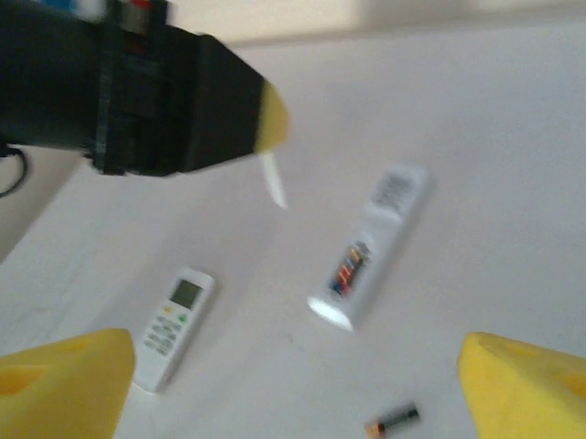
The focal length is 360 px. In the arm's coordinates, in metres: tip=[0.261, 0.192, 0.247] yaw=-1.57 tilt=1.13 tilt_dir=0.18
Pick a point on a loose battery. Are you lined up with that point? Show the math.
Loose battery: at (392, 420)
Going straight down, the gripper lands at: (401, 432)
Offset right in the picture ~ -0.006 m
Offset up in the picture ~ 0.008 m
Picture right, in the arm's axes = (cos(yaw), sin(yaw)) = (cos(-1.57), sin(-1.57)) = (0.001, -1.000)
Picture up, in the arm's axes = (-sin(yaw), cos(yaw)) = (1.000, 0.001)
Move = offset right * picture right + offset up * picture up = -0.006 * (0.001, -1.000) + 0.008 * (1.000, 0.001) = (0.008, 0.006) m
Target = tip + move = (0.261, 0.192) + (0.008, 0.006) = (0.269, 0.198) m
Length of the move = sqrt(0.008**2 + 0.006**2) = 0.010 m
Lined up (within 0.02 m)? 0.010 < 0.02, so yes
